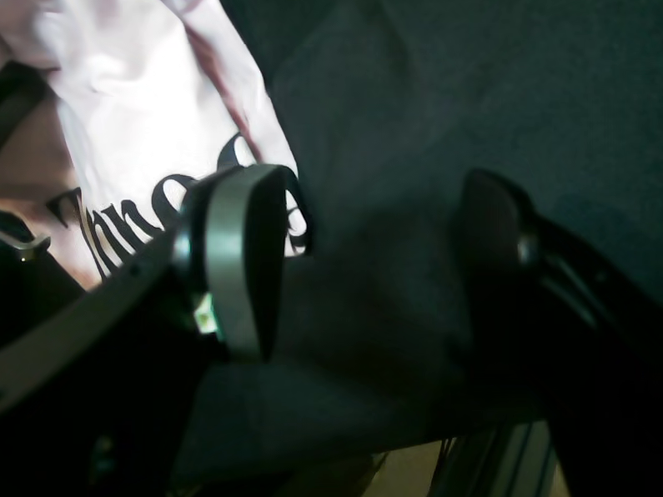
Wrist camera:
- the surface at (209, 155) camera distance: 25.1 cm
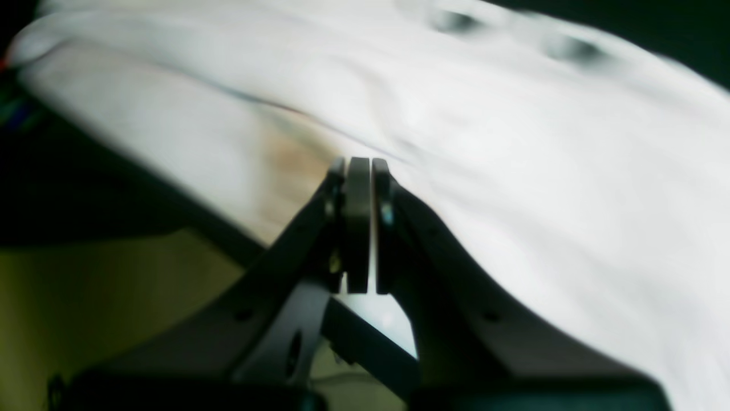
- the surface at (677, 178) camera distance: 16.8 cm
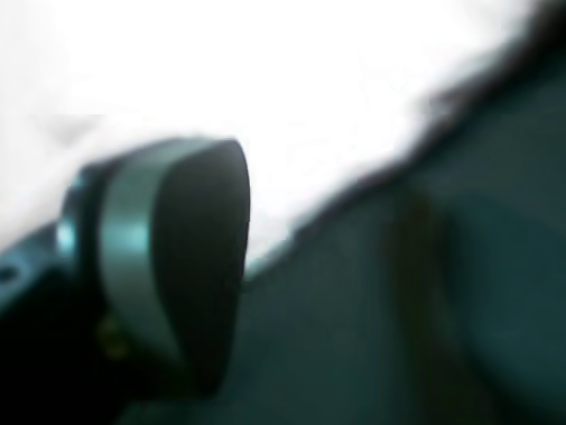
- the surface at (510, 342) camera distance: 12.7 cm
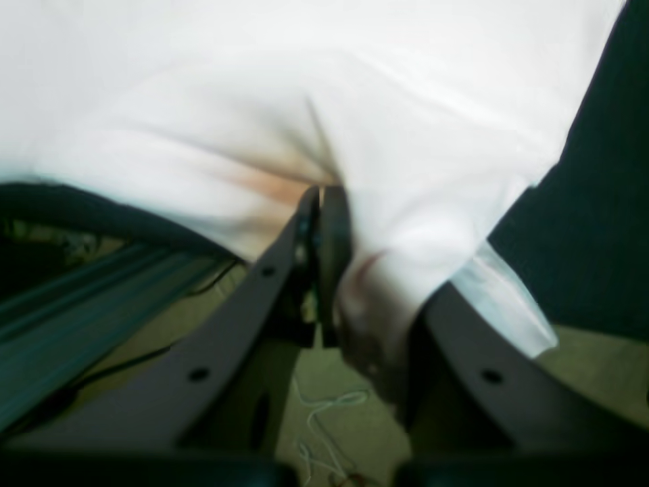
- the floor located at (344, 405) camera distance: 114.0 cm
